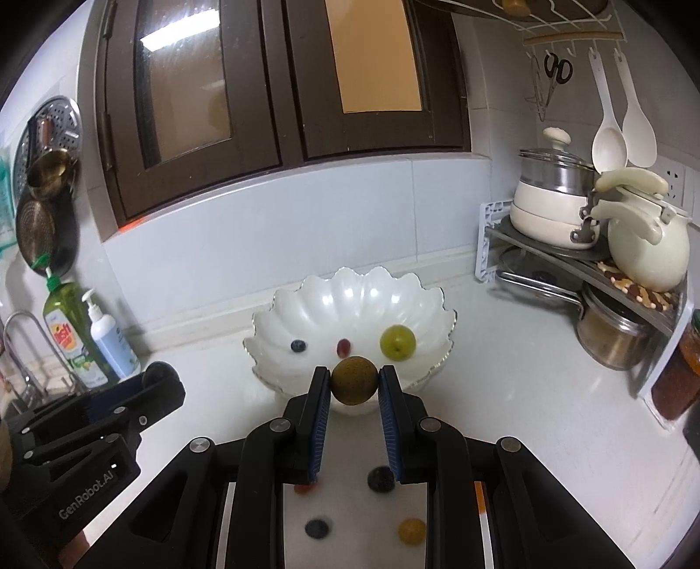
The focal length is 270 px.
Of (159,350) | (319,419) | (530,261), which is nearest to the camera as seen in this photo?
(319,419)

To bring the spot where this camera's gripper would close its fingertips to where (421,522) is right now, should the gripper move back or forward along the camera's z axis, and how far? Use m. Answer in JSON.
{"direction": "forward", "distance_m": 0.041}

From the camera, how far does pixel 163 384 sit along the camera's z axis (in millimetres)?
117

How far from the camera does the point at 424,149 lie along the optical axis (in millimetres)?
471

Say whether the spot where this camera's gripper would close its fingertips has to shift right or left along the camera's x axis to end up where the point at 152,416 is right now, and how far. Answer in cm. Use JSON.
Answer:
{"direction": "left", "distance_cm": 10.5}

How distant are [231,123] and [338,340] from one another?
42.2 cm

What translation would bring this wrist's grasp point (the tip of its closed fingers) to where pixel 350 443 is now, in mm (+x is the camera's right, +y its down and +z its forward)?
(-6, 123, 141)

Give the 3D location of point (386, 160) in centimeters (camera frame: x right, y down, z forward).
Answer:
(5.6, -24.1, 41.8)

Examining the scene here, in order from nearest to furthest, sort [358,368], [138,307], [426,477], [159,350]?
[426,477], [358,368], [138,307], [159,350]

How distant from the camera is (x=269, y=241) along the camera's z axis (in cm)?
42.7

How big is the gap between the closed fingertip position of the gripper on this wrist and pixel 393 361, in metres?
0.238

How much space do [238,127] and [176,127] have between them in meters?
0.130

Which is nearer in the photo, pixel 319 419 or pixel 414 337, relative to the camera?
pixel 319 419

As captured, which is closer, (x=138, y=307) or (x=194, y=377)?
(x=194, y=377)

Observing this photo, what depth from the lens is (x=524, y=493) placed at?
4.1 centimetres

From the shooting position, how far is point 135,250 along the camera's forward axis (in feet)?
1.172

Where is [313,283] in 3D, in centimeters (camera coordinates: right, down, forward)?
(-7.0, -2.8, 45.9)

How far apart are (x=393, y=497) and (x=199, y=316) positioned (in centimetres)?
44.3

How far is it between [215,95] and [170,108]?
9.3 centimetres

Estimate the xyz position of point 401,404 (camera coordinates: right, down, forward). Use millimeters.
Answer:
(16, 34, 84)

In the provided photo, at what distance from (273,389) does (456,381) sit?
0.226 metres

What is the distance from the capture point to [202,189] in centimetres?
40.4

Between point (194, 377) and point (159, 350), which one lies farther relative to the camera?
point (159, 350)

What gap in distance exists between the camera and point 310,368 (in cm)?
36.6

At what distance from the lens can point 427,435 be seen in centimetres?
6.7

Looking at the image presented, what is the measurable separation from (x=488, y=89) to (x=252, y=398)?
68.6 centimetres

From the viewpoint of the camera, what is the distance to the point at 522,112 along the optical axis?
0.390m
